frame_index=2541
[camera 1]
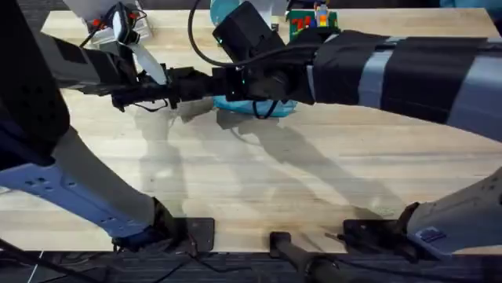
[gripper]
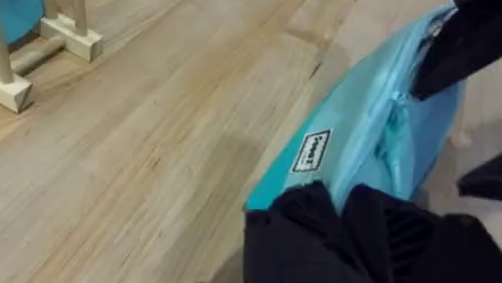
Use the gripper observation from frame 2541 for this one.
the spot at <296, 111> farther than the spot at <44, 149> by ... 8.2 centimeters
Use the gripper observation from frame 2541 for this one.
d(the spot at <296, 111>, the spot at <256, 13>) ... 12.8 centimeters
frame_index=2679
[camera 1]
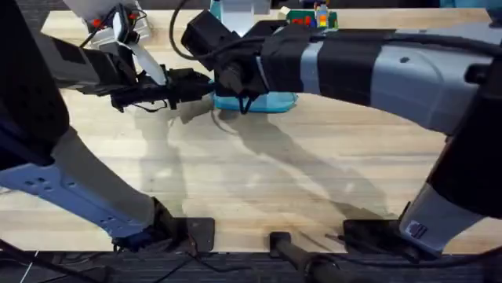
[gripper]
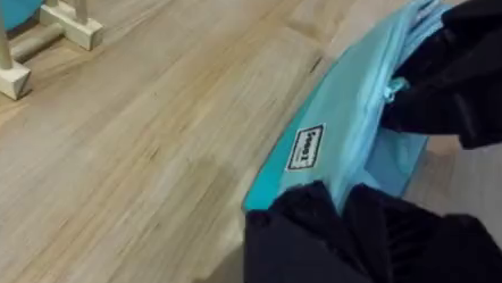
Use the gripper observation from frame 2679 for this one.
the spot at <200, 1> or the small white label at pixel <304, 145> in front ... the small white label at pixel <304, 145>
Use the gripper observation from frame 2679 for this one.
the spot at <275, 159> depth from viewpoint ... 25.2 centimeters
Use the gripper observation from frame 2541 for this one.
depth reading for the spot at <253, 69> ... 34.5 centimeters
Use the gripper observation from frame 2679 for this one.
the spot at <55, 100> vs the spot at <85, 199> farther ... the spot at <55, 100>
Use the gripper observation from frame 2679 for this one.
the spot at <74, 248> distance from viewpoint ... 20.7 centimeters
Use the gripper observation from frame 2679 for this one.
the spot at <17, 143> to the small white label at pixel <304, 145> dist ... 16.4 centimeters
